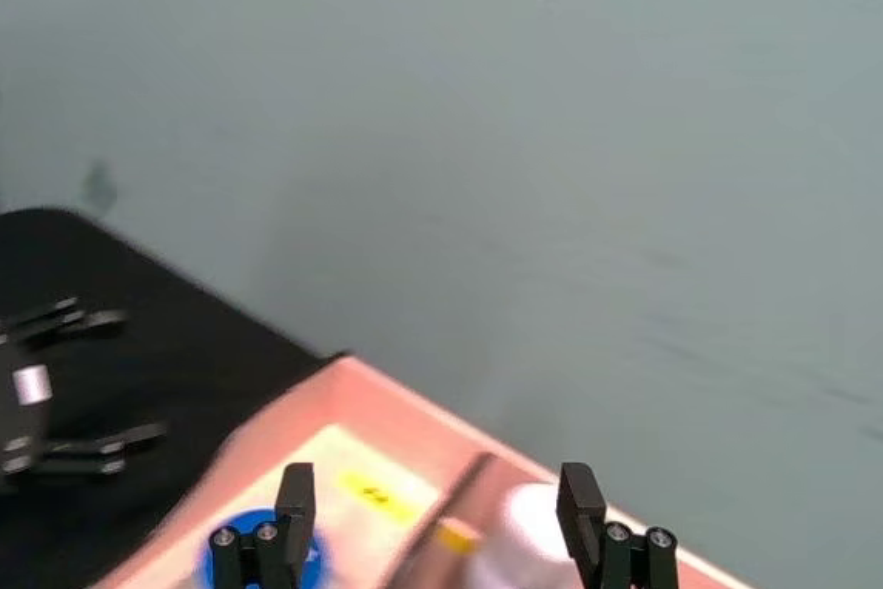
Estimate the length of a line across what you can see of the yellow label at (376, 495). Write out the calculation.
True size ≈ 5.1 cm
Endpoints: (343, 473), (413, 520)
Size in pixels = √((413 − 343)² + (520 − 473)²) = 84 px
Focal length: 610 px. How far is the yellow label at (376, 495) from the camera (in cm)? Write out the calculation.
Depth = focal length × true size / size in pixels = 610 × 5.1 / 84 = 37.0 cm
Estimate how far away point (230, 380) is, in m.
0.54
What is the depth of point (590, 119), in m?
0.40
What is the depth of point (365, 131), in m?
0.50
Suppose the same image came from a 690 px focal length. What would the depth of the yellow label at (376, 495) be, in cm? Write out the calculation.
Depth = focal length × true size / size in pixels = 690 × 5.1 / 84 = 41.9 cm
